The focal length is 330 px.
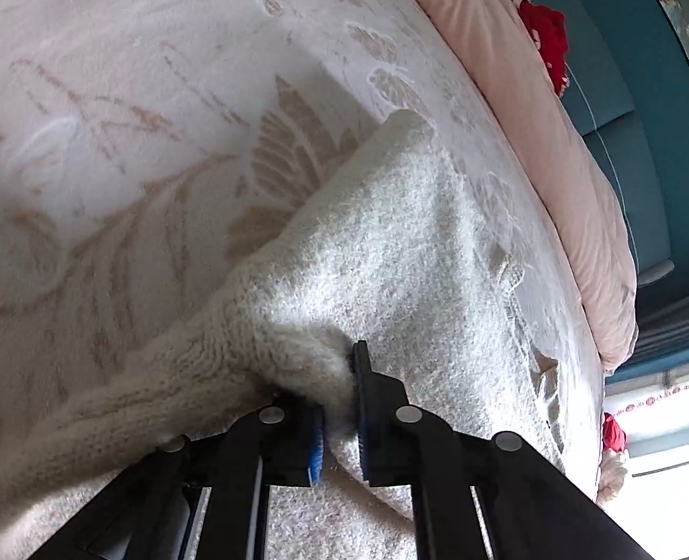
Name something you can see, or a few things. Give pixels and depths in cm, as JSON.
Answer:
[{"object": "small cream knitted sweater", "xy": [382, 252], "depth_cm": 14.3}, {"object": "pink duvet", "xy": [542, 124], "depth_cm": 55.2}]

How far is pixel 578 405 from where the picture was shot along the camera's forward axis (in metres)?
0.531

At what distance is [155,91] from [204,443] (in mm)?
120

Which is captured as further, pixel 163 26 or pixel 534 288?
pixel 534 288

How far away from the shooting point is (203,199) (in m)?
0.101

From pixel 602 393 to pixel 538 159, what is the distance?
99.9cm

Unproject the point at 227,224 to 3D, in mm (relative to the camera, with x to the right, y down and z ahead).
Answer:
(-40, -19, 107)

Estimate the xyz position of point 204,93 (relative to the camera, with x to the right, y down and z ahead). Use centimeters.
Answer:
(-5.7, -7.6, 10.9)

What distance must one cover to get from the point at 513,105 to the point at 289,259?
675mm

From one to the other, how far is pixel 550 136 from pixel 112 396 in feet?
2.604

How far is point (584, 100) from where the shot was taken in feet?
3.233

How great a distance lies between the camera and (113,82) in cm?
8.0

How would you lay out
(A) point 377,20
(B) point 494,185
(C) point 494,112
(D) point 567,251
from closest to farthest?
1. (A) point 377,20
2. (B) point 494,185
3. (C) point 494,112
4. (D) point 567,251

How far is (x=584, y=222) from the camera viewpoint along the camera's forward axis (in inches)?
26.63

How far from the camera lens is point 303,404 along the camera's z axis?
8.5 cm

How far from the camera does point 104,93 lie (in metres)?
0.078

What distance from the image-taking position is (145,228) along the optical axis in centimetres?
8.5

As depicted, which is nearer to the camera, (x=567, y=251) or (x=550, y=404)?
(x=550, y=404)
